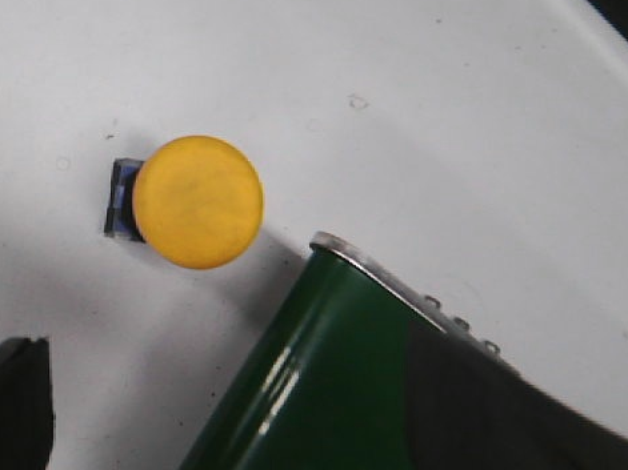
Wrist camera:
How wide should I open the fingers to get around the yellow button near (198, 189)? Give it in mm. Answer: About 37 millimetres.
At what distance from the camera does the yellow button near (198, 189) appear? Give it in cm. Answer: Its depth is about 18.4 centimetres.
